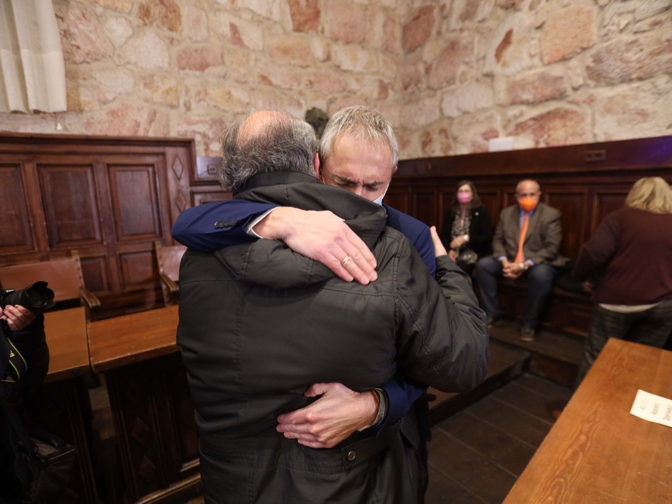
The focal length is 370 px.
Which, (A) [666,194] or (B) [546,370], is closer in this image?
(A) [666,194]

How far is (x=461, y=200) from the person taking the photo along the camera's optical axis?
4.00m

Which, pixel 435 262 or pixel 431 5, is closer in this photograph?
pixel 435 262

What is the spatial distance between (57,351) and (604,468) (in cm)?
203

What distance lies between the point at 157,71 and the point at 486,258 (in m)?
3.61

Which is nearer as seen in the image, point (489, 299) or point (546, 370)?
point (546, 370)

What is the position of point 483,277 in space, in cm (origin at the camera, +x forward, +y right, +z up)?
(373, 150, -26)

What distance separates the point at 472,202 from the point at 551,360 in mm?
1754

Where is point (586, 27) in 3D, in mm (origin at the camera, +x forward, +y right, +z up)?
(3272, 2247, 2012)

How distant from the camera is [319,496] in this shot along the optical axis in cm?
80

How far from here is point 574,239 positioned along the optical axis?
3509mm

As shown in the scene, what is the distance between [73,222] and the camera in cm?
318

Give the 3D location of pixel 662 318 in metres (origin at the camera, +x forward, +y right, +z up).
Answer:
(2.33, 2.09, -0.43)

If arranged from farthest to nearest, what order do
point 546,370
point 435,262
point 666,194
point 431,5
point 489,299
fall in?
point 431,5
point 489,299
point 546,370
point 666,194
point 435,262

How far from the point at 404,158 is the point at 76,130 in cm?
373

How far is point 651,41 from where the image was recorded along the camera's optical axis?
2916mm

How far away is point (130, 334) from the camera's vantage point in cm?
180

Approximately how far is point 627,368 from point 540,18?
11.5 feet

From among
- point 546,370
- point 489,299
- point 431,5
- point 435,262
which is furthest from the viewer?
point 431,5

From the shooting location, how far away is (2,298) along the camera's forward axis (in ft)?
4.49

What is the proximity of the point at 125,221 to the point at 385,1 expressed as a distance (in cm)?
406

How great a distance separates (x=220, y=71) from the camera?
3723 millimetres

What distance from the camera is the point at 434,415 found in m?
2.49
